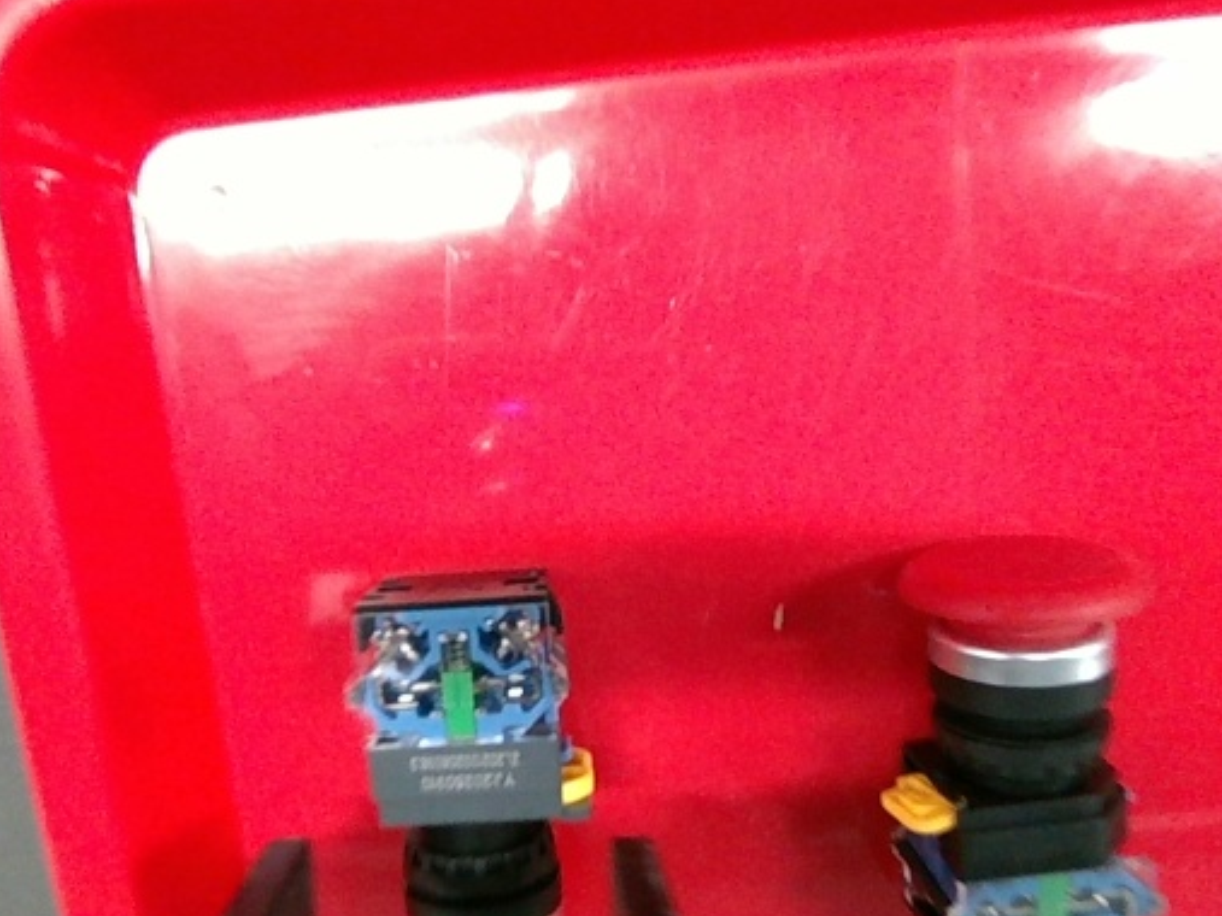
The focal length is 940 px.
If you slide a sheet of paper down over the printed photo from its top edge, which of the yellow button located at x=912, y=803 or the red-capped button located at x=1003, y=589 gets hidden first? the red-capped button
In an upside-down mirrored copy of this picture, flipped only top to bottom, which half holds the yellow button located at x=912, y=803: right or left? right
